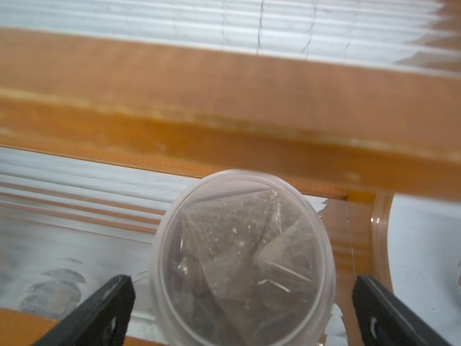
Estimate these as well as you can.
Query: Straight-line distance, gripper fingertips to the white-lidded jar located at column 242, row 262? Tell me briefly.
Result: The separation between the fingertips and the white-lidded jar located at column 242, row 262 measures 1.0cm.
